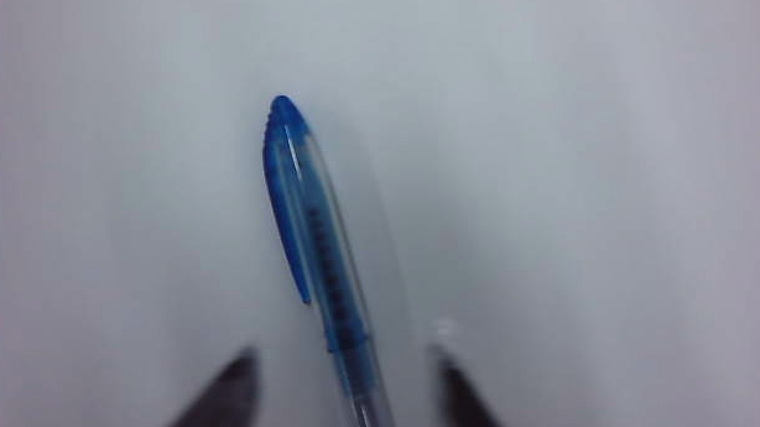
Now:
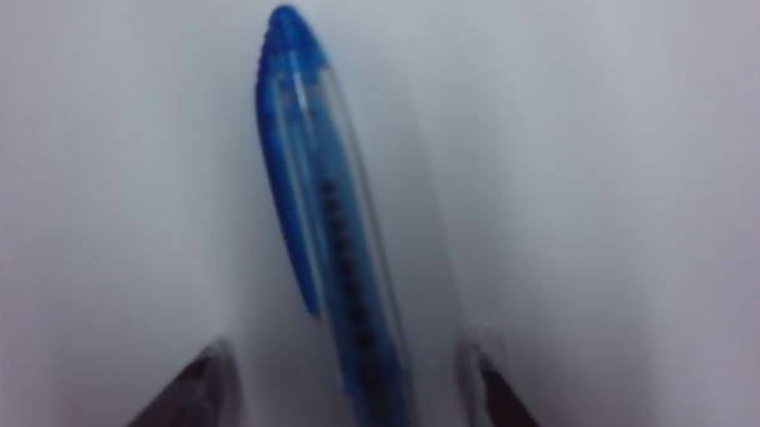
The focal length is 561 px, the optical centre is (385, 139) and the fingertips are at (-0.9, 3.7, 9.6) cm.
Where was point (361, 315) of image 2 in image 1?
[337, 296]
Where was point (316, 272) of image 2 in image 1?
[306, 271]
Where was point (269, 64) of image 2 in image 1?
[271, 134]
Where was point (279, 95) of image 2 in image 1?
[279, 154]
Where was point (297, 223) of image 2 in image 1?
[293, 239]
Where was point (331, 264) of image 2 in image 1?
[316, 264]
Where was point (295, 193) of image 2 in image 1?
[291, 219]
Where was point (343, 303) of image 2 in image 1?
[325, 289]
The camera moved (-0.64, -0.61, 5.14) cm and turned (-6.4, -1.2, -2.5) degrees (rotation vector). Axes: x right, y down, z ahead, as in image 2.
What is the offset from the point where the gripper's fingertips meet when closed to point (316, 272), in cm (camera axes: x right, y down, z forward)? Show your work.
In image 1: (306, 271)
Lens distortion: small
With the camera's turn undone = (306, 271) rotated by (6.4, 1.2, 2.5) degrees = (315, 203)
Shift in y = 203 - 272 = -69 px
Pixels from centre = 203 - 139 = 64 px
Depth = (focal length * move down - pixels from centre * move ahead) / shift = (561 * (-0.61) - 64 * 5.14) / (-69) = (-342.21 - 328.96) / (-69) = -671.17 / (-69) = 9.7 cm
Right of the camera = (x - centre x) * depth / focal length = (316 - 385) * 9.7 / 561 = -1.2 cm
Down from the camera = (y - centre y) * depth / focal length = (272 - 139) * 9.7 / 561 = 2.3 cm
Offset = (right, down, depth) - fingertips = (-1.2, 2.3, 9.7) - (-0.9, 3.7, 9.6) = (-0.3, -1.4, 0.1) cm
Between the fingers? maybe
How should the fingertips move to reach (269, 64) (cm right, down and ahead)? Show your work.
In image 1: (271, 134)
Lens distortion: small
With the camera's turn undone = (271, 134) rotated by (6.4, 1.2, 2.5) degrees = (284, 66)
Shift in x = 284 - 269 = 15 px
Pixels from centre = 284 - 385 = -101 px
Depth = (focal length * move right - pixels from centre * move ahead) / shift = (561 * (-0.64) - (-101) * 5.14) / 15 = (-359.04 - (-519.14)) / 15 = 160.1 / 15 = 10.7 cm
Right of the camera = (x - centre x) * depth / focal length = (269 - 385) * 10.7 / 561 = -2.2 cm
Down from the camera = (y - centre y) * depth / focal length = (64 - 139) * 10.7 / 561 = -1.4 cm
Offset = (right, down, depth) - fingertips = (-2.2, -1.4, 10.7) - (-0.9, 3.7, 9.6) = (-1.3, -5.1, 1.1) cm
Between the fingers? no
